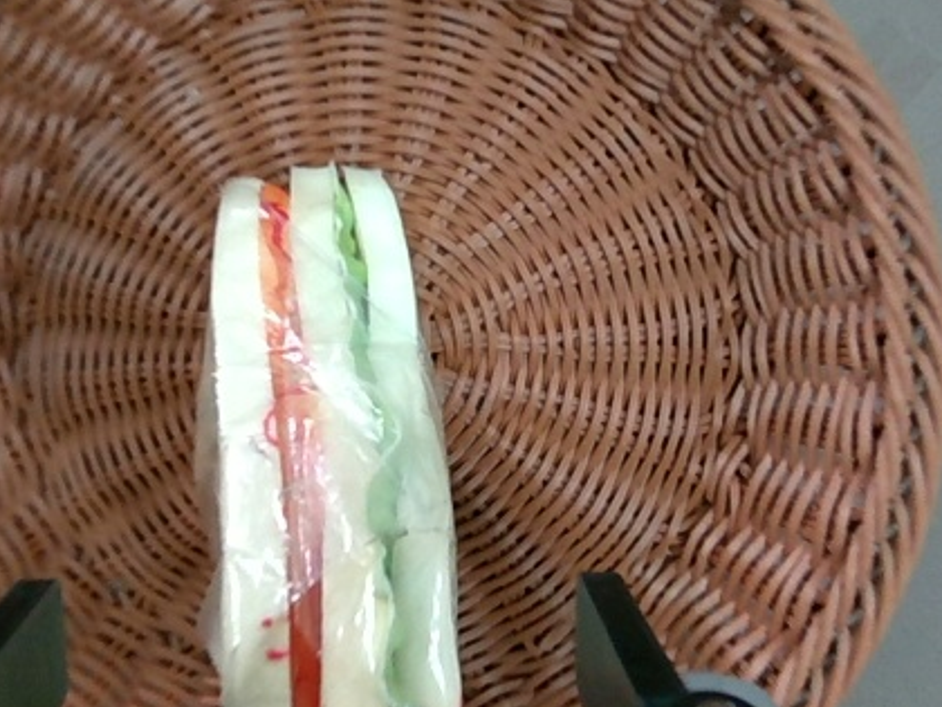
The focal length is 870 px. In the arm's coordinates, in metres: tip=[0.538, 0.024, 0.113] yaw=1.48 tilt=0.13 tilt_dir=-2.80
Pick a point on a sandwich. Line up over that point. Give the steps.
Sandwich: pixel (324, 492)
Spot straight below the gripper: (321, 526)
Offset right in the image ≈ -0.001 m
Offset up in the image ≈ 0.006 m
Image right, in the arm's axes = (cos(yaw), sin(yaw)) = (cos(1.48), sin(1.48)) = (0.091, 0.996)
Image up, in the arm's axes = (-sin(yaw), cos(yaw)) = (-0.996, 0.091)
Move = offset right · image right + offset up · image up = -0.001 · (0.091, 0.996) + 0.006 · (-0.996, 0.091) = (-0.006, 0.000) m
Target = tip + move = (0.538, 0.024) + (-0.006, 0.000) = (0.532, 0.024) m
Distance to move = √((-0.006)² + 0.000²) = 0.006 m
Lined up before moving (within 0.02 m)? 0.006 < 0.02, so yes
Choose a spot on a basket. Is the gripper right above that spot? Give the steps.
Basket: pixel (732, 97)
Spot straight below the gripper: (321, 526)
Offset right in the image ≈ 0.104 m
Offset up in the image ≈ 0.094 m
Image right, in the arm's axes = (cos(yaw), sin(yaw)) = (cos(1.48), sin(1.48)) = (0.091, 0.996)
Image up, in the arm's axes = (-sin(yaw), cos(yaw)) = (-0.996, 0.091)
Move = offset right · image right + offset up · image up = 0.104 · (0.091, 0.996) + 0.094 · (-0.996, 0.091) = (-0.084, 0.112) m
Target = tip + move = (0.538, 0.024) + (-0.084, 0.112) = (0.454, 0.136) m
Distance to move = √((-0.084)² + 0.112²) = 0.140 m
Lined up (within 0.02 m)? 0.140 ≥ 0.02, so no
